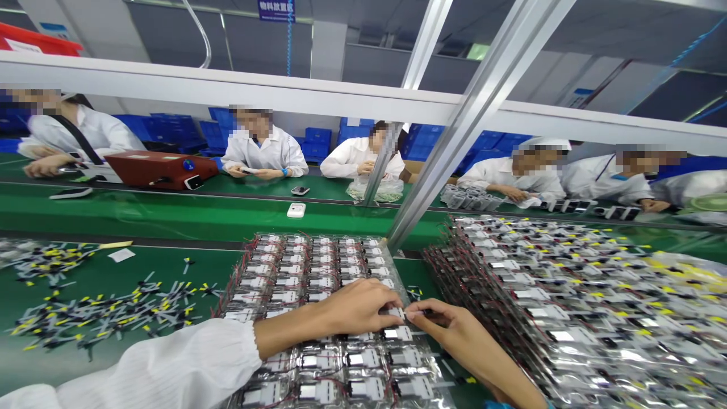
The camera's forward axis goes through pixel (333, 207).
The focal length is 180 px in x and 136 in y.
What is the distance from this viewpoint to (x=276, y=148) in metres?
1.002

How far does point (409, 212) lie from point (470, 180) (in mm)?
1177

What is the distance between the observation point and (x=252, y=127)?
87.2cm

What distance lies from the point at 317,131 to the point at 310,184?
3048mm

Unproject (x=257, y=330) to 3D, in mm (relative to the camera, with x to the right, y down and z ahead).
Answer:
(-87, 188, 205)

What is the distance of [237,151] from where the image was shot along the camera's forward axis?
1005mm

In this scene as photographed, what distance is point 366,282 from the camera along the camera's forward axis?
270 mm

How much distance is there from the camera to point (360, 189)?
2.776 feet

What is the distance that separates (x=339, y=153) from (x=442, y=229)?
2.461 feet

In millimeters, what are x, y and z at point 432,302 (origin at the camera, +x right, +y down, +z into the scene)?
(152, 193, 273)

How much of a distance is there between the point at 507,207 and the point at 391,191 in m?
0.831

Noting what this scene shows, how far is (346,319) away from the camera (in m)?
0.223

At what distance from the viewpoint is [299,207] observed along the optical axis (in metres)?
0.710

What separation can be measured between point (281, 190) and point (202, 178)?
0.375m

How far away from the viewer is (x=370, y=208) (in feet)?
2.757

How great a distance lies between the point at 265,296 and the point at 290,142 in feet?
3.151

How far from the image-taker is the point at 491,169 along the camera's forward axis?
1215 millimetres

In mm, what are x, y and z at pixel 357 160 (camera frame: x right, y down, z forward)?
(144, -363, 1041)
